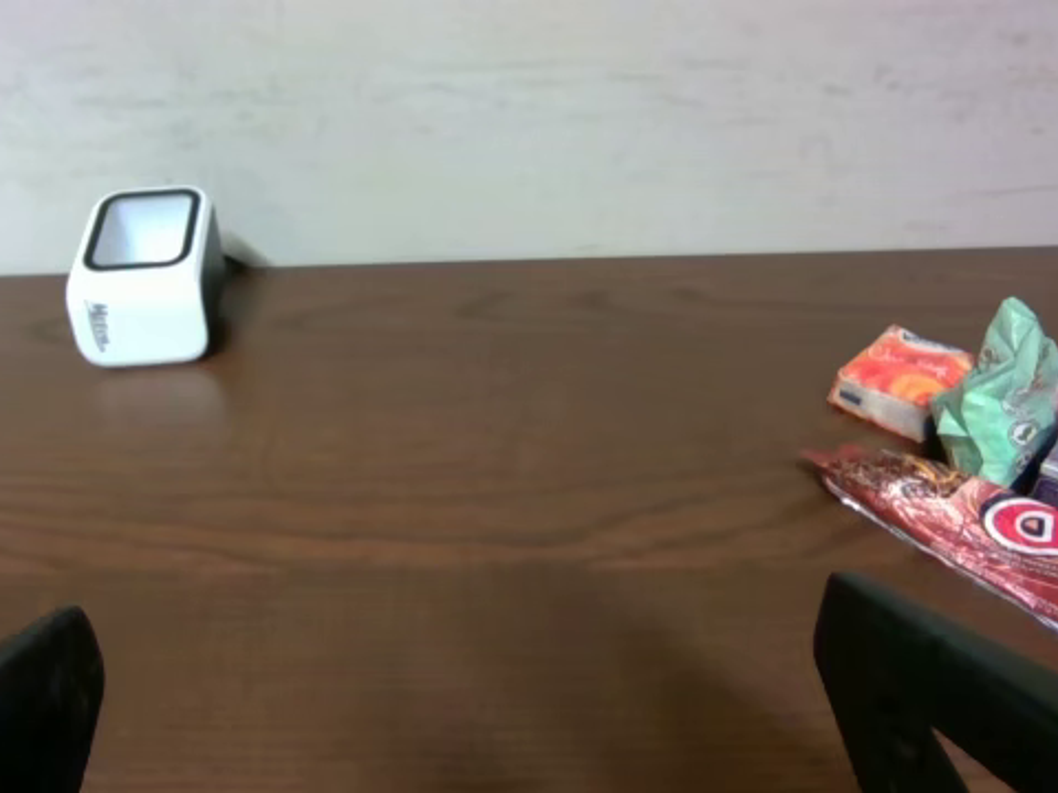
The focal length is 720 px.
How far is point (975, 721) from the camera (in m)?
0.068
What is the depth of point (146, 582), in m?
0.326
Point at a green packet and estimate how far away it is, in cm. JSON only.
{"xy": [999, 415], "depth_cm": 33.0}
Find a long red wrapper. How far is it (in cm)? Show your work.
Location: (1003, 538)
Edge pixels: (972, 576), (1015, 493)
Apparent span = √((1015 − 972)² + (576 − 493)²) = 93 px
True span ≈ 3.9 cm
Distance from the camera = focal length × true span ÷ apparent span = 720 × 3.9 ÷ 93 = 30.2 cm
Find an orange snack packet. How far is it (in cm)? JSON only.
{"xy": [907, 366], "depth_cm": 39.1}
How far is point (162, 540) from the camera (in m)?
0.349
